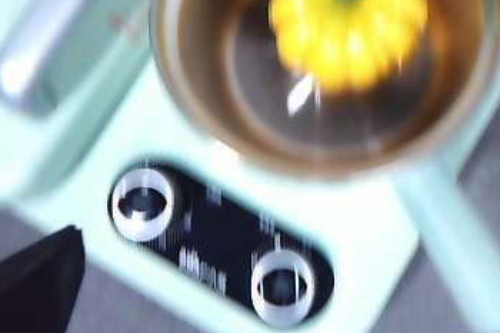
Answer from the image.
How far is the pumpkin near (x=349, y=7) laterally from where the fingertips are?
Answer: Right: 1.3 centimetres.
depth from camera for the pumpkin near (x=349, y=7)
A) 31.1 centimetres
B) 59.0 centimetres
Answer: A) 31.1 centimetres
